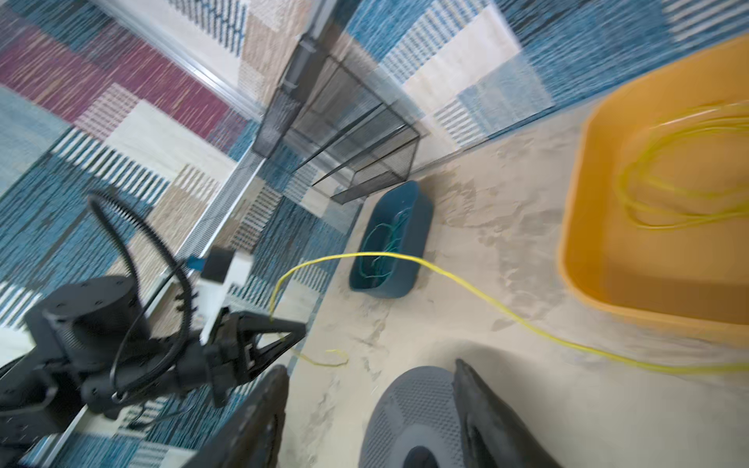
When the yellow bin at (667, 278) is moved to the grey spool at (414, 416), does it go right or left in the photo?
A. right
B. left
B

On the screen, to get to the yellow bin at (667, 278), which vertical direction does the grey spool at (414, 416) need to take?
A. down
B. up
B

